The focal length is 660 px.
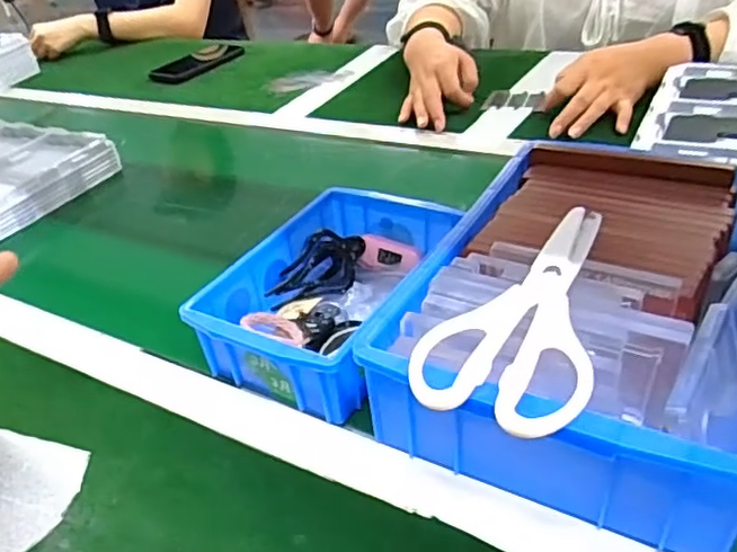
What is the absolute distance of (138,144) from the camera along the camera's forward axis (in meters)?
1.54

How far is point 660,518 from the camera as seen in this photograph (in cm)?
32.5

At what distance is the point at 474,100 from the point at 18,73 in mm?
852

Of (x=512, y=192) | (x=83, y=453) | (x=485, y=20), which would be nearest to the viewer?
(x=83, y=453)

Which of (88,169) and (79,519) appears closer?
(79,519)

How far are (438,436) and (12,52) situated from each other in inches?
46.56

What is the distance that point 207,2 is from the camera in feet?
4.38

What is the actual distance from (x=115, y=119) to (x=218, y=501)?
4.345ft

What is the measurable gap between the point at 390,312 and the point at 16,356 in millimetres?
350

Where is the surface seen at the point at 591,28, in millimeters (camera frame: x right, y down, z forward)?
(292, -326, 957)

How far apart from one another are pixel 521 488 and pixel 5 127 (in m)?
0.84

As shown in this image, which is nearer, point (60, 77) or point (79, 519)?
point (79, 519)

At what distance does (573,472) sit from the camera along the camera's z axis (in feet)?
1.10

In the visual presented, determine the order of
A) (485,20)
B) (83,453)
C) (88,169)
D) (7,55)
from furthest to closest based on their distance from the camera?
1. (7,55)
2. (485,20)
3. (88,169)
4. (83,453)

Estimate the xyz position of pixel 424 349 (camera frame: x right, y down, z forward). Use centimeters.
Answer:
(2.8, 3.9, 34.4)

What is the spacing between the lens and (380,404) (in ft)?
1.26

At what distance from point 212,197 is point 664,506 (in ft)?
4.74

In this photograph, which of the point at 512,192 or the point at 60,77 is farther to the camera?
the point at 60,77

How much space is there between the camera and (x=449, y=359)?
0.34 metres

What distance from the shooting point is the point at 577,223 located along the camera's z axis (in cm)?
43.0

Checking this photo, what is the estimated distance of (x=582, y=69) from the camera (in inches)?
30.11

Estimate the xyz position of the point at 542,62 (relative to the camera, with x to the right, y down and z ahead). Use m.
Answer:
(0.220, -0.271, 0.912)

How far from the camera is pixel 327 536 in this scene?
0.35 metres
